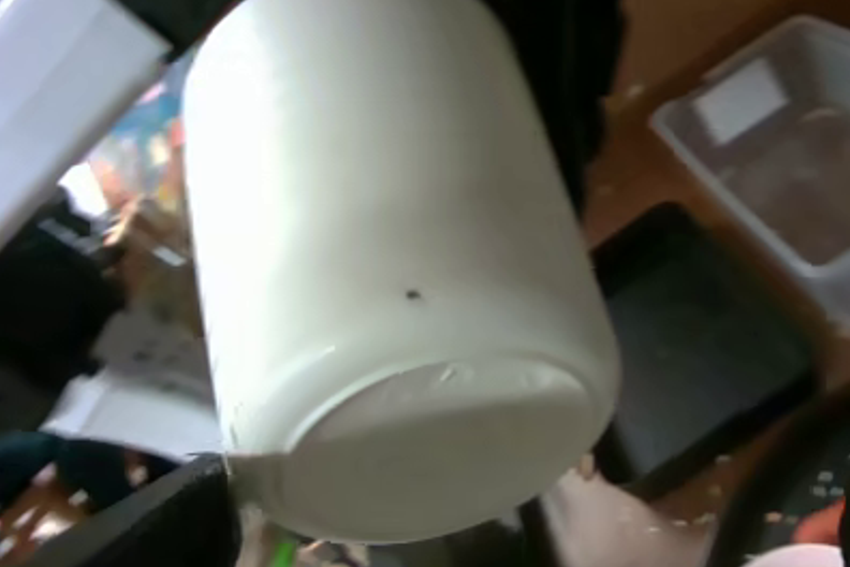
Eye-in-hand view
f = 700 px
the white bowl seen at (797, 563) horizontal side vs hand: right
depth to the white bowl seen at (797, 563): 16.0 inches
